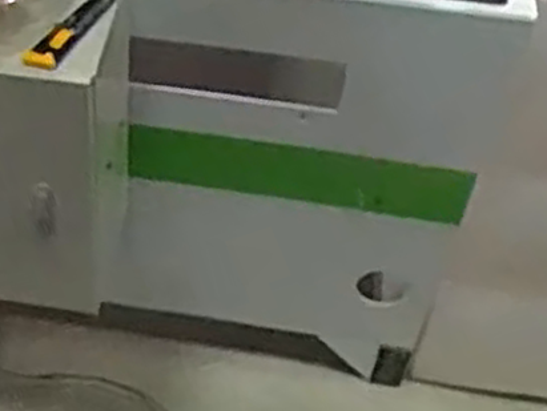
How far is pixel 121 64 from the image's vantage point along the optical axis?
109.9cm

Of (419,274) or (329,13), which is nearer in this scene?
(329,13)

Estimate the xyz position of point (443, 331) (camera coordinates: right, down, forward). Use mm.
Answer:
(256, 191, 1534)

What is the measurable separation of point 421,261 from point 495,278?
4.22 inches

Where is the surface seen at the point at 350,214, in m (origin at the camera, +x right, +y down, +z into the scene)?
(0.106, 0.013, 1.396)

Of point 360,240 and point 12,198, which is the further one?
point 360,240

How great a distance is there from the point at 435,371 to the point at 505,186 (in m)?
0.390

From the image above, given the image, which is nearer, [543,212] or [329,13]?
[329,13]

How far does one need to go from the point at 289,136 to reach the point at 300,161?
4.7 cm

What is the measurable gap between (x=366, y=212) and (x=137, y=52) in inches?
15.65

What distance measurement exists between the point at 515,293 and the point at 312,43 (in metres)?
0.517

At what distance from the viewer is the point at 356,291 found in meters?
1.495

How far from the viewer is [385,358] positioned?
5.190 ft

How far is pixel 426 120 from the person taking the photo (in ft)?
4.142

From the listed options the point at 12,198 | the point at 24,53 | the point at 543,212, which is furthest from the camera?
the point at 543,212

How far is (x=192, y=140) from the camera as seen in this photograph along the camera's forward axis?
4.312ft

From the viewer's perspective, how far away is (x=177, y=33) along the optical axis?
1186mm

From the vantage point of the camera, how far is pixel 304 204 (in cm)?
139.8

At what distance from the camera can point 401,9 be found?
1135 mm

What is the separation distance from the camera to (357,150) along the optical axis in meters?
1.311

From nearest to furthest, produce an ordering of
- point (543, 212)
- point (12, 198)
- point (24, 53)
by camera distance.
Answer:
1. point (24, 53)
2. point (12, 198)
3. point (543, 212)

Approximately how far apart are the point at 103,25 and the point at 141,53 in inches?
6.42

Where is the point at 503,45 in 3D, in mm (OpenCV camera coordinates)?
(259, -181, 1155)
